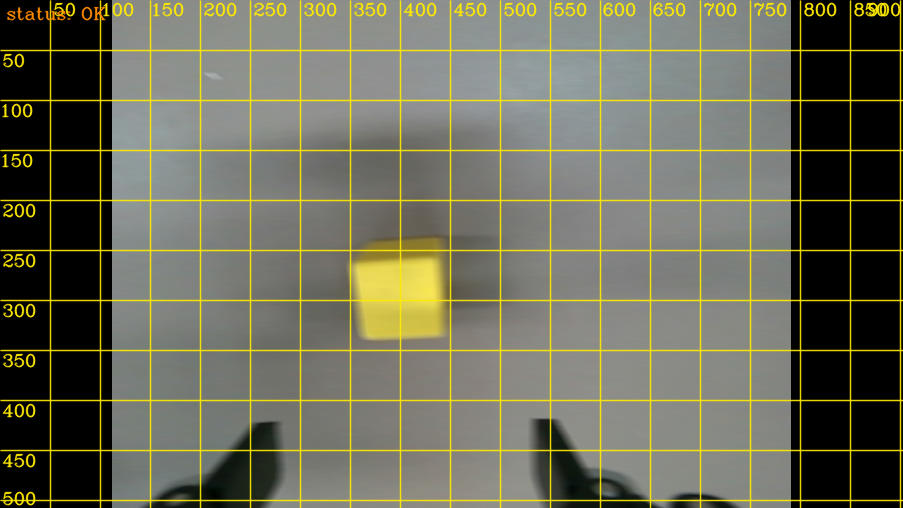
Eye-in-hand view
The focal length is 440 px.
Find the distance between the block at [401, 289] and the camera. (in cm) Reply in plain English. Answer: The block at [401, 289] has a depth from the camera of 24.8 cm.
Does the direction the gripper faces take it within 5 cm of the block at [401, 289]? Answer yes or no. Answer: Yes.
